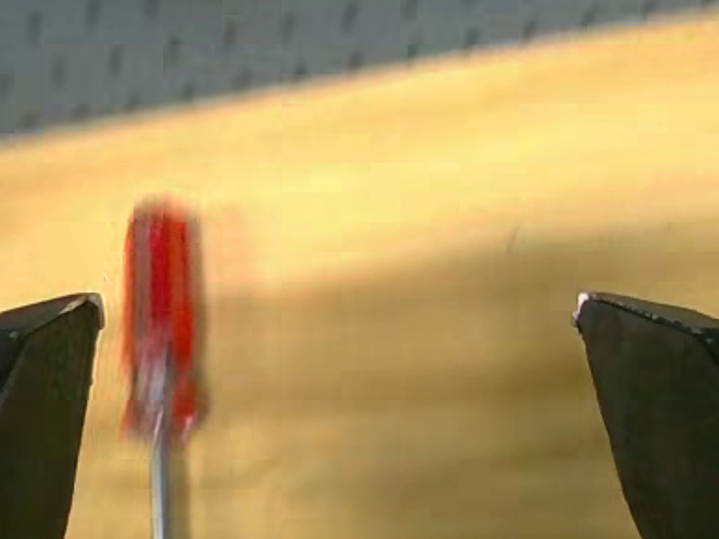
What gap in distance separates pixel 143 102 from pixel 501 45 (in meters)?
0.152

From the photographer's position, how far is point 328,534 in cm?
20.0

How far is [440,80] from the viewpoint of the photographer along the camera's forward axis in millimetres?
302

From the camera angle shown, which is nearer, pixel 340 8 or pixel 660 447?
pixel 660 447

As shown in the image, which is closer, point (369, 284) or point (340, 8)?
point (369, 284)

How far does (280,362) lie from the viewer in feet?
0.765

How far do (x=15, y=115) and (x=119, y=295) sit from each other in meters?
0.110

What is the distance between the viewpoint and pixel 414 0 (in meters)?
0.283

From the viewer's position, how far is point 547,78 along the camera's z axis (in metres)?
0.296

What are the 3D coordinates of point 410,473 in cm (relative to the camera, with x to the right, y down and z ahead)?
(1.4, 5.7, 20.7)

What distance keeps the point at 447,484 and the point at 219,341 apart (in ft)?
0.283

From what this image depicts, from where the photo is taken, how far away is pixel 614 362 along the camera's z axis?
0.332ft

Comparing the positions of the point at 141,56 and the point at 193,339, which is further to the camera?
the point at 141,56

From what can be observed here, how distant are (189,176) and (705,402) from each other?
236 millimetres

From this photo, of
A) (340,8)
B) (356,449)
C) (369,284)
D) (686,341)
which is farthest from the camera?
(340,8)

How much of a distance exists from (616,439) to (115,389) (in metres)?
0.174

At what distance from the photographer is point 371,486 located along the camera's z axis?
0.207 m

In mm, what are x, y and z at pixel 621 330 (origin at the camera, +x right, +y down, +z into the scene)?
(34, 8, 99)

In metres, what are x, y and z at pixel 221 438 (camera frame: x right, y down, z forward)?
(-0.042, 0.051, 0.220)

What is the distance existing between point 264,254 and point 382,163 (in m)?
0.058

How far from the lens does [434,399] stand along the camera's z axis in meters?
0.220

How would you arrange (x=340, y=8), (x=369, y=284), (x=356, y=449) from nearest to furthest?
(x=356, y=449), (x=369, y=284), (x=340, y=8)

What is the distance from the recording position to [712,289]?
23.3 cm
